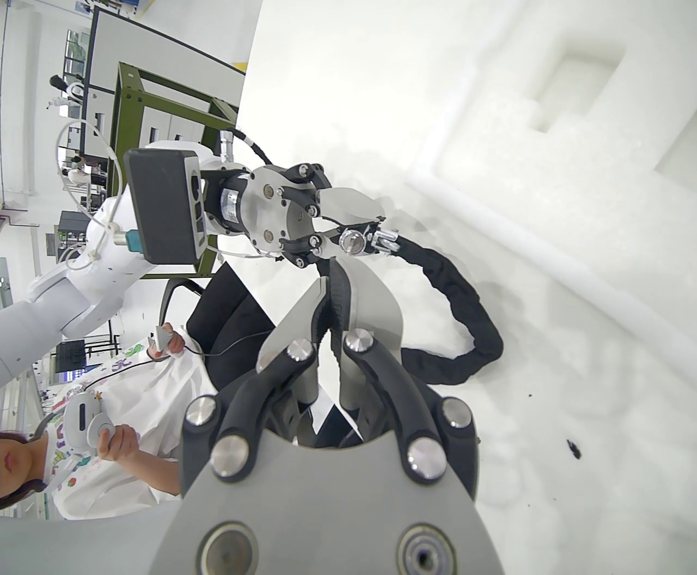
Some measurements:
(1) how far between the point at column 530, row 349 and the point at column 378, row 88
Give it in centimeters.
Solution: 30.2 cm
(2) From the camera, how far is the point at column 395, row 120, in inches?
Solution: 10.6 in
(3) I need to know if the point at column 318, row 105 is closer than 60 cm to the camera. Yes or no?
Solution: yes
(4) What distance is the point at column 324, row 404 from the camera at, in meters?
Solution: 0.731 m
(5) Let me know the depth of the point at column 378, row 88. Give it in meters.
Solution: 0.281 m
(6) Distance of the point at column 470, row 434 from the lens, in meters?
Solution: 0.065 m
